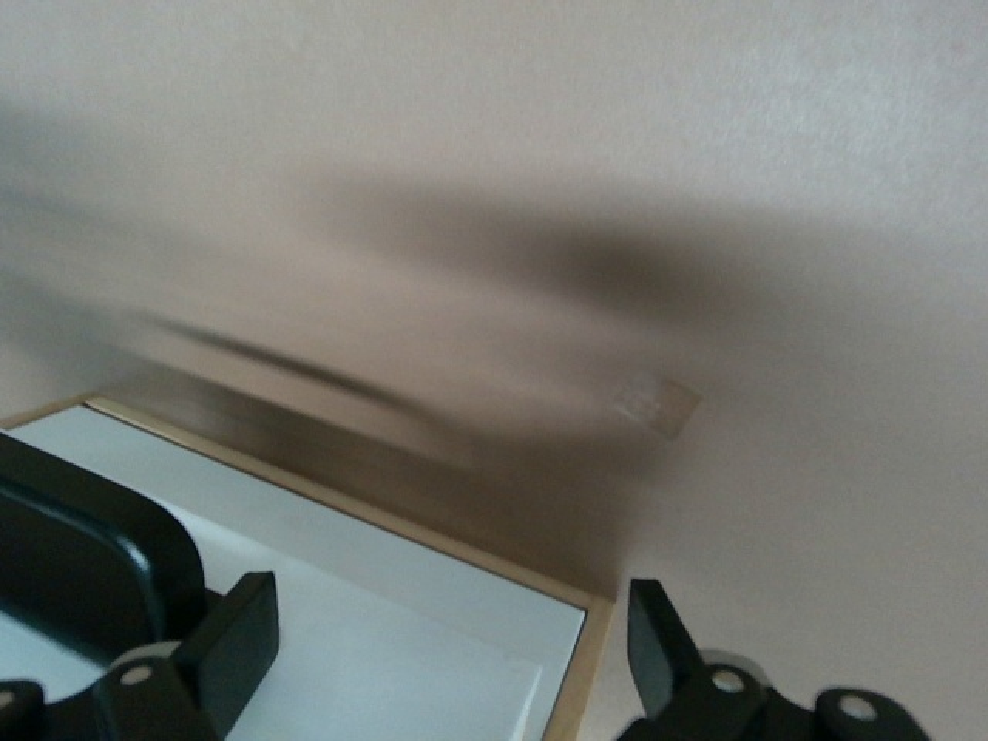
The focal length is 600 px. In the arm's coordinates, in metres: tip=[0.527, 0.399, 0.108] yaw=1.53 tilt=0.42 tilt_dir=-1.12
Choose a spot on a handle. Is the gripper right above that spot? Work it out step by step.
Handle: pixel (77, 541)
Spot straight below the gripper: (561, 438)
Gap right in the image ≈ -0.113 m
Gap up in the image ≈ 0.005 m, after correcting for the viewing angle (in raw pixels, the point is below the landing spot)
Image right, in the arm's axes = (cos(yaw), sin(yaw)) = (cos(1.53), sin(1.53)) = (0.041, 0.999)
Image up, in the arm's axes = (-sin(yaw), cos(yaw)) = (-0.999, 0.041)
Move = gap right × image right + gap up × image up = -0.113 × (0.041, 0.999) + 0.005 × (-0.999, 0.041) = (-0.010, -0.113) m
Goal = tip + move = (0.527, 0.399) + (-0.010, -0.113) = (0.517, 0.286) m
Distance to move = √((-0.010)² + (-0.113)²) = 0.113 m
Lined up (within 0.02 m)? 0.113 ≥ 0.02, so no
